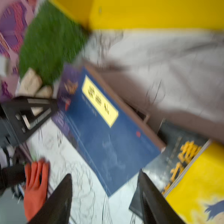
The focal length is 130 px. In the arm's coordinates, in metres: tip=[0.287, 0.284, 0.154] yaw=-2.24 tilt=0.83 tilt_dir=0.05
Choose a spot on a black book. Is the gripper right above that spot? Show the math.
Black book: at (175, 155)
Where the gripper would land: (143, 155)
Offset right in the picture ≈ 0.037 m
Offset up in the picture ≈ 0.002 m
Picture right, in the arm's axes = (cos(yaw), sin(yaw)) = (cos(-2.24), sin(-2.24)) = (-0.620, -0.784)
Picture up, in the arm's axes = (-sin(yaw), cos(yaw)) = (0.784, -0.620)
Move = offset right × picture right + offset up × picture up = 0.037 × (-0.620, -0.784) + 0.002 × (0.784, -0.620) = (-0.021, -0.030) m
Target = tip + move = (0.287, 0.284) + (-0.021, -0.030) = (0.266, 0.254) m
Distance to move = √((-0.021)² + (-0.030)²) = 0.037 m
Lined up (within 0.02 m)? 0.037 ≥ 0.02, so no
